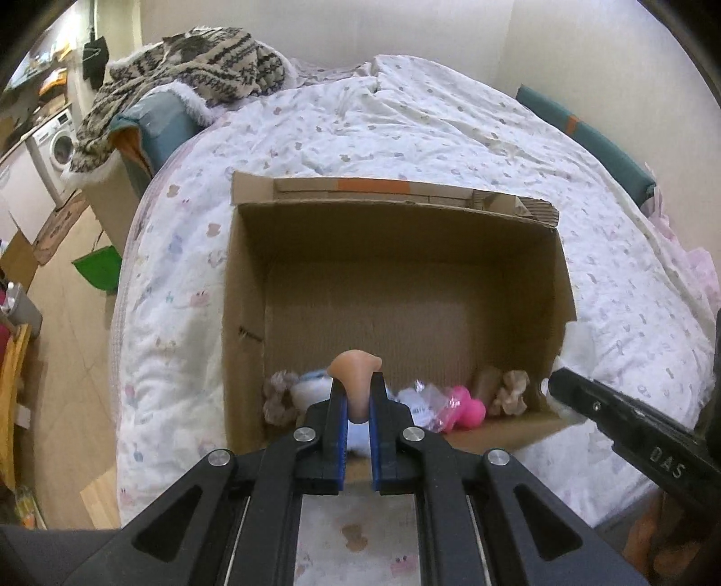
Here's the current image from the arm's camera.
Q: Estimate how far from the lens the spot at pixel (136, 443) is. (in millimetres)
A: 182 millimetres.
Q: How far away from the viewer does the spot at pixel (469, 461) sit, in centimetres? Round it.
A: 7 centimetres.
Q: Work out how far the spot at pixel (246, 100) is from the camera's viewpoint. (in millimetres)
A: 562 millimetres.
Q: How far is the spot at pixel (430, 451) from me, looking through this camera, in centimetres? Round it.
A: 7 centimetres.
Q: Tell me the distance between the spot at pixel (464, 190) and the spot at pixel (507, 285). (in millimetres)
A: 160 millimetres.
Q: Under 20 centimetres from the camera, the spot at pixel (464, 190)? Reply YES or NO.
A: NO.
